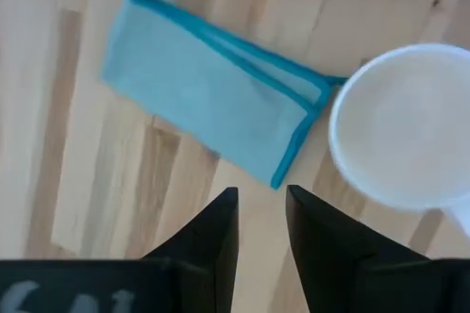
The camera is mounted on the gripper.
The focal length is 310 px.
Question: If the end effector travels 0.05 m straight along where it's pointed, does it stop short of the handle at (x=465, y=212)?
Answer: yes

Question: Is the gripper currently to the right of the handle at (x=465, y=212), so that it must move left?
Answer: no

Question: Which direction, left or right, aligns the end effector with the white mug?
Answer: right

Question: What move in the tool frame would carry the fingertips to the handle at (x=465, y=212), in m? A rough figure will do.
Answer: 0.17 m to the right, 0.07 m down and 0.11 m forward

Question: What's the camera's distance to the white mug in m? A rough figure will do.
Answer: approximately 0.23 m

